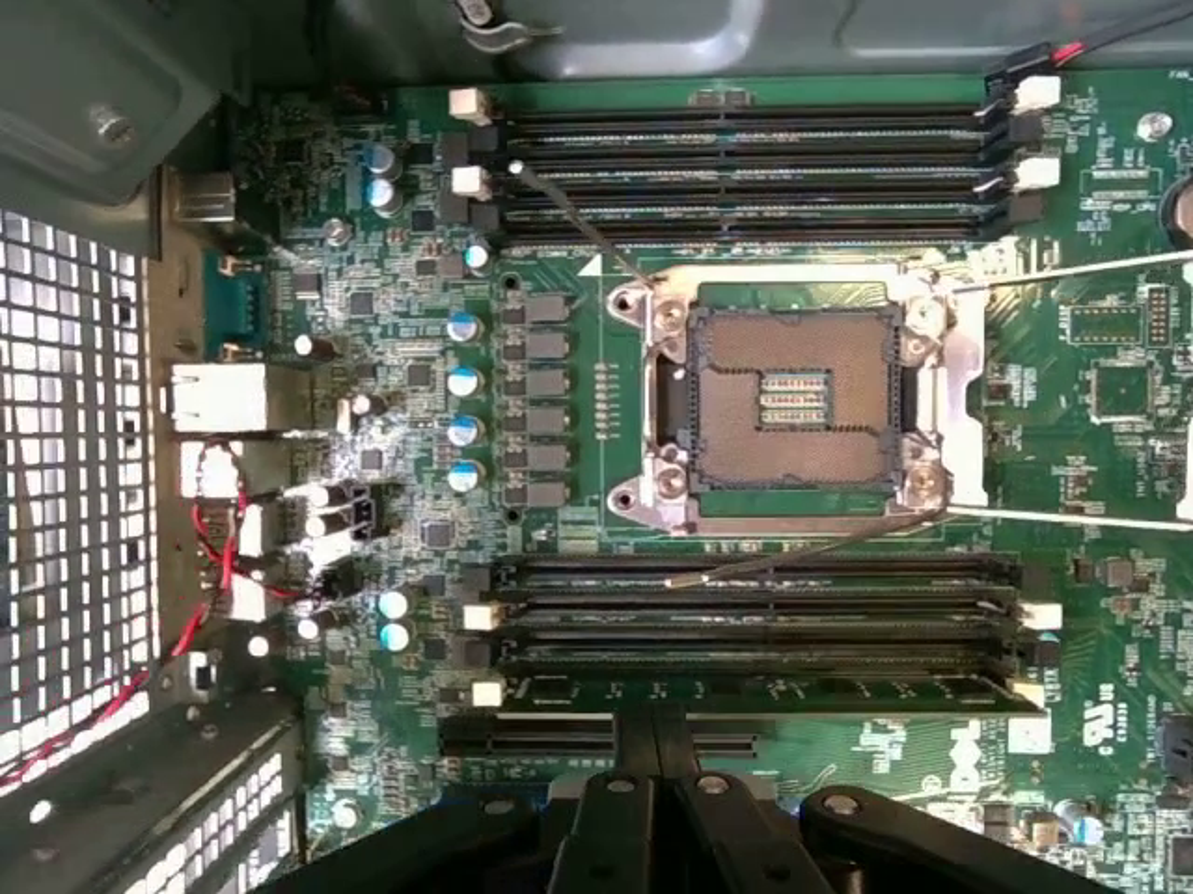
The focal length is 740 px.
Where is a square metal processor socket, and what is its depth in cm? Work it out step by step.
Position in the image: (796, 386)
Endpoints: (692, 398), (899, 398)
Span in the image = 899 - 692 = 207 px
True span ≈ 5.8 cm
Depth = focal length × true span / span in the image = 740 × 5.8 / 207 = 20.7 cm
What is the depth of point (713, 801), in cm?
9.9
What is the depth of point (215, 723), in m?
0.197
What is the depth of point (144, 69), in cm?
14.1
